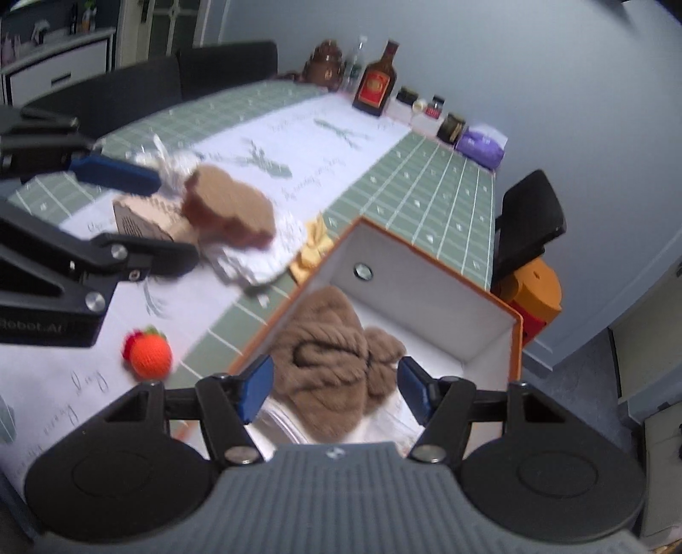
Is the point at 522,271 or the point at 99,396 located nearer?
the point at 99,396

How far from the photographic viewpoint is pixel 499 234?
755mm

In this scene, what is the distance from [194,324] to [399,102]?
0.94 meters

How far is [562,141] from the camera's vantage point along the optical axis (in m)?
0.79

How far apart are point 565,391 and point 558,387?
0.247 feet

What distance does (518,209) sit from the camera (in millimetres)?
710

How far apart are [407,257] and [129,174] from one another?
271mm

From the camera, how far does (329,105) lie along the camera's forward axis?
841 millimetres

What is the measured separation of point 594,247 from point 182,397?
4.489 ft

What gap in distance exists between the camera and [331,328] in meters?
0.28

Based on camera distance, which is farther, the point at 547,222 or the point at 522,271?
the point at 522,271

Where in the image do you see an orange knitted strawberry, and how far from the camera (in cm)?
(149, 352), 24.8 cm

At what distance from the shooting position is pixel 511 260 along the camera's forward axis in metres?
0.60

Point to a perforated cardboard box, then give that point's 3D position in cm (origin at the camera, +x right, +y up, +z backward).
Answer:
(145, 217), at (-20.7, 7.4, -29.5)

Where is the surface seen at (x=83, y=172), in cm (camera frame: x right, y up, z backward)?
(-12.7, 5.7, -11.4)

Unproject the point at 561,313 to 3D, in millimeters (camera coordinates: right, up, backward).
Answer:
(1020, -123, -1188)

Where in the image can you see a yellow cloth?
(313,252)

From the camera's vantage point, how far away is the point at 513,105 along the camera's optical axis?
80.0 cm

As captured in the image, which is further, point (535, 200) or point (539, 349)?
point (539, 349)

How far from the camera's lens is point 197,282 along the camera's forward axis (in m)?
0.35

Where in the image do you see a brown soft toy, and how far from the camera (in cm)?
[230, 209], 32.7 cm
